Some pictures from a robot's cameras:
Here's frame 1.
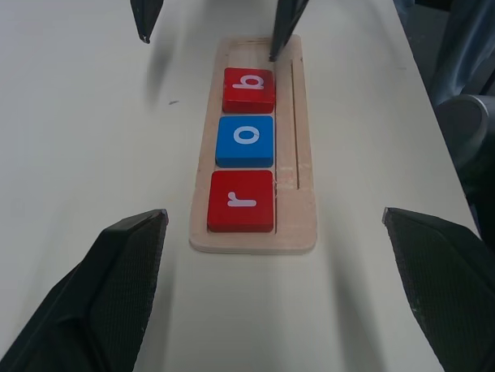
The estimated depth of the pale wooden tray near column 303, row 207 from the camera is 146 mm.
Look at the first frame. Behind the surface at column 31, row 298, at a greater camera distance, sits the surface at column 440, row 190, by 21 mm.
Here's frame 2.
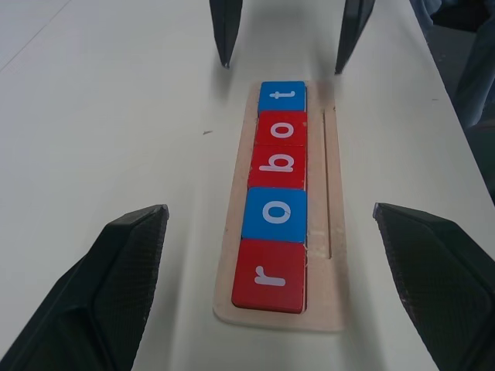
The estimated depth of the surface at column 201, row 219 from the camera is 161 mm.
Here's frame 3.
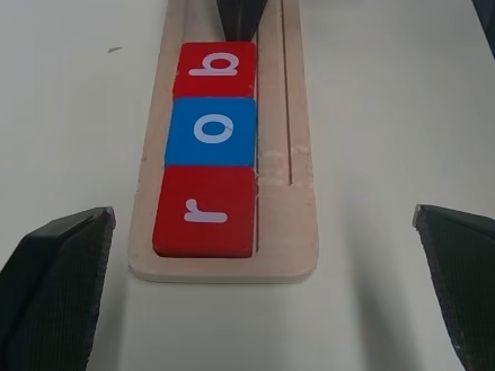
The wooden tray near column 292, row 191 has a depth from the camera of 141 mm.
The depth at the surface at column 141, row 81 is 178 mm.
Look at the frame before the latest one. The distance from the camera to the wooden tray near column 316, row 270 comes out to 132 mm.
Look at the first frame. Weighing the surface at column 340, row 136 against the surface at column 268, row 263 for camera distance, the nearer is the surface at column 268, row 263.
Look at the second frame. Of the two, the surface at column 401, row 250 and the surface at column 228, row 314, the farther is the surface at column 228, row 314.
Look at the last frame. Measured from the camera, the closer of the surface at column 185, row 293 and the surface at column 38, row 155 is the surface at column 185, row 293.
